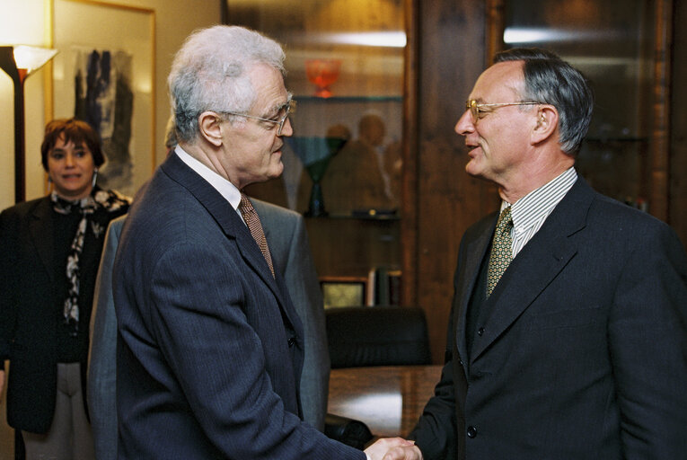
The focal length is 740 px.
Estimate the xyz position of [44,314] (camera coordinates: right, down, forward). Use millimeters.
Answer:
(-1228, 349, 3057)

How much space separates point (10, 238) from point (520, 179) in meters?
2.24

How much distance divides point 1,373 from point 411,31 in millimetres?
2562

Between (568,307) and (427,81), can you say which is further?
(427,81)

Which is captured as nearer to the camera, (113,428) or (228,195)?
(228,195)

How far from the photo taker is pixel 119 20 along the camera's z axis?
3967mm

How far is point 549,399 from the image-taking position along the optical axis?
1.55m

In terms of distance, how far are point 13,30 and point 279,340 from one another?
274 centimetres

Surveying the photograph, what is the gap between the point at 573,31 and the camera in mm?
4297

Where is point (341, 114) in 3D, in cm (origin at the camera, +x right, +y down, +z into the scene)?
(-1, -67, 432)

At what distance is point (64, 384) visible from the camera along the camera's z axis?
3076mm

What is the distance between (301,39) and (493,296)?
2971 mm

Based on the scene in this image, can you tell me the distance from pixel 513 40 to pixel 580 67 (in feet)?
1.46

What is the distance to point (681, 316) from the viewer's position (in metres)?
1.50

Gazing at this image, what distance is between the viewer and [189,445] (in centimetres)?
143

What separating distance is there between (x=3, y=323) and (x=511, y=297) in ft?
7.47

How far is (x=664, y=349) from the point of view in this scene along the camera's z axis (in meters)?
1.46

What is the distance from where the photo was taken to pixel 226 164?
1568 millimetres

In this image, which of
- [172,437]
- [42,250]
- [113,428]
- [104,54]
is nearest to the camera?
[172,437]

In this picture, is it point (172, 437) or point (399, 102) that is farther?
point (399, 102)

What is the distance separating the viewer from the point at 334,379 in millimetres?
3117

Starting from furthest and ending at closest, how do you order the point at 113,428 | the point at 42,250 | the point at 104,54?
1. the point at 104,54
2. the point at 42,250
3. the point at 113,428

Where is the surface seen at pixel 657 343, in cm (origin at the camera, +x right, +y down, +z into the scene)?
(62, 22, 146)
